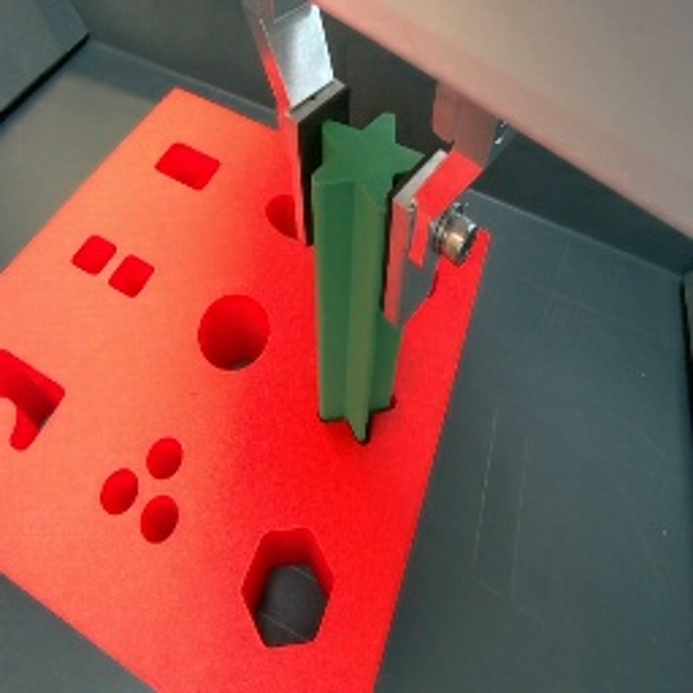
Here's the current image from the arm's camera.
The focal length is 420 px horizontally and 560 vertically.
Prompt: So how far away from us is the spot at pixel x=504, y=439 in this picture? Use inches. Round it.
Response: 10 in.

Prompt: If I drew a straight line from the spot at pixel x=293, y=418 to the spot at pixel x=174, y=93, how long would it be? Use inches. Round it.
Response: 8 in.

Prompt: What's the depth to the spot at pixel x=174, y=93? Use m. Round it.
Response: 0.29 m.

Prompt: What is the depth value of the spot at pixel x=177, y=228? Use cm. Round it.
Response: 24 cm.

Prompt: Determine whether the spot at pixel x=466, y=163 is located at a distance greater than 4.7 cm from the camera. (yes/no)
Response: Yes.

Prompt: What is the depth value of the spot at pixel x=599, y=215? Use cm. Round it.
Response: 32 cm.

